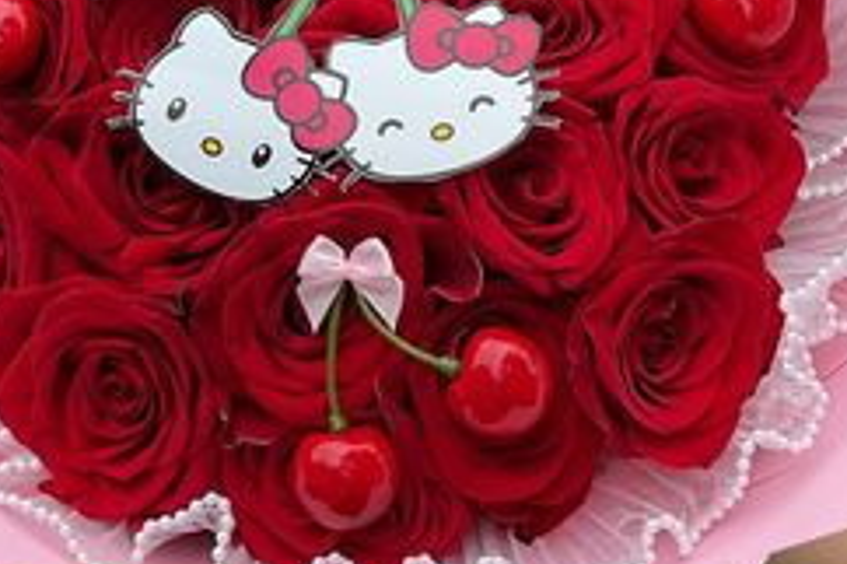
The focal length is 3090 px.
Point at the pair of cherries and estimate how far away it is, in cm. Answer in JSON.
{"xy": [372, 460], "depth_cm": 77.8}
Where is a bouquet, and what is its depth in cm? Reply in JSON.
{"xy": [376, 89], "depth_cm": 80.5}
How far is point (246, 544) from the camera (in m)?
0.800
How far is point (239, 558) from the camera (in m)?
0.802
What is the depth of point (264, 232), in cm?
79.0
